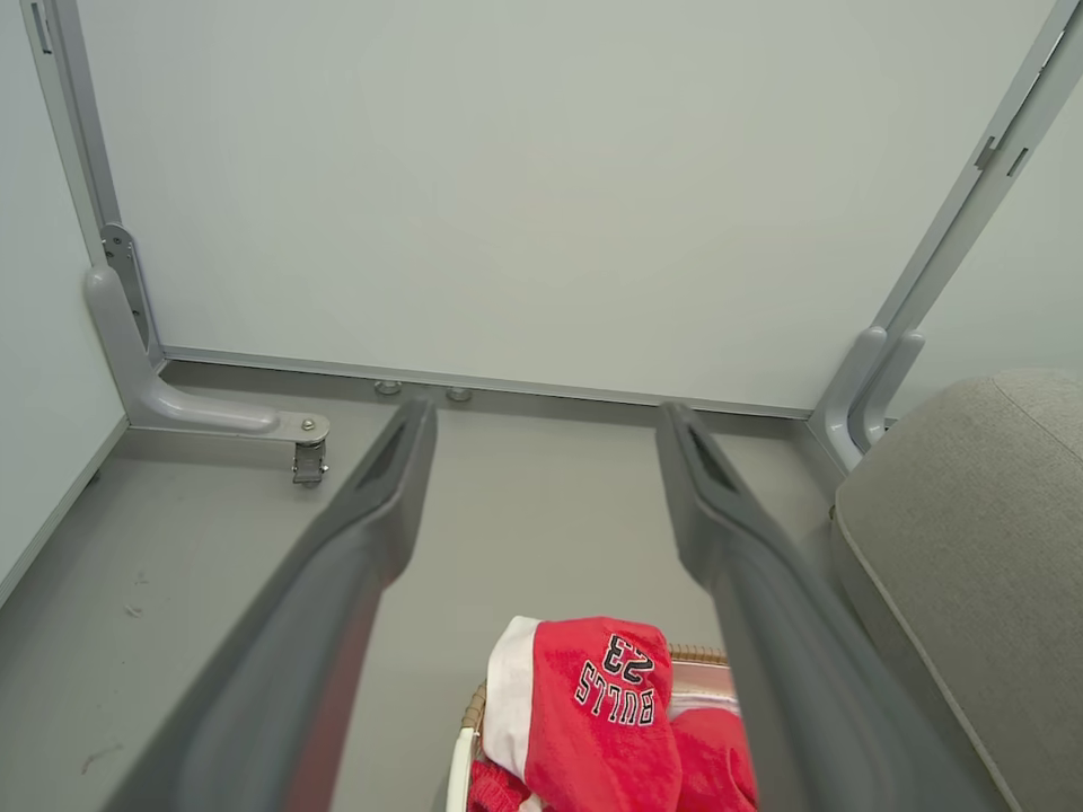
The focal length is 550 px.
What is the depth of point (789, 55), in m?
0.571
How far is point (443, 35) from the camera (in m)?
0.540
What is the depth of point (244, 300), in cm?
70.4
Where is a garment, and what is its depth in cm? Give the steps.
Position in the image: (581, 672)
Edges: (484, 714), (668, 714)
Apparent size = 668 - 484 = 184 px
Physical size ≈ 13.8 cm
Depth = focal length * physical size / apparent size = 550 * 13.8 / 184 = 41.2 cm
